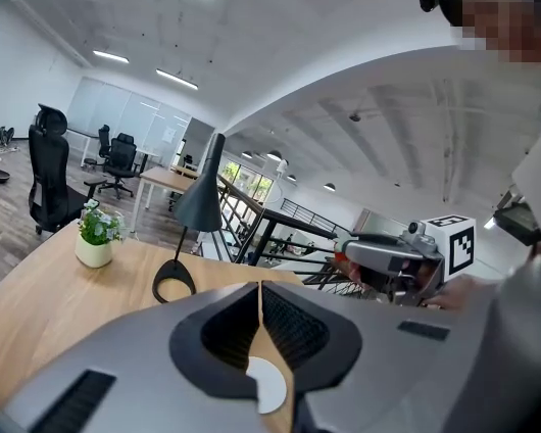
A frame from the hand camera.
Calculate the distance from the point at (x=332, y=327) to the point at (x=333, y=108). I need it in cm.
Somewhere around 398.8 cm.
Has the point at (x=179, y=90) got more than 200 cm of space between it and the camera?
Yep
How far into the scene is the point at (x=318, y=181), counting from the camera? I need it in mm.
It's about 6496 mm away.
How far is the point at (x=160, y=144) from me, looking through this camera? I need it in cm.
Approximately 373.3 cm.
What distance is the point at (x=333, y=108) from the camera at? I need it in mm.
Roughly 2882 mm from the viewpoint.
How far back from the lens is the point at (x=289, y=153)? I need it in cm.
It's about 601.9 cm away.
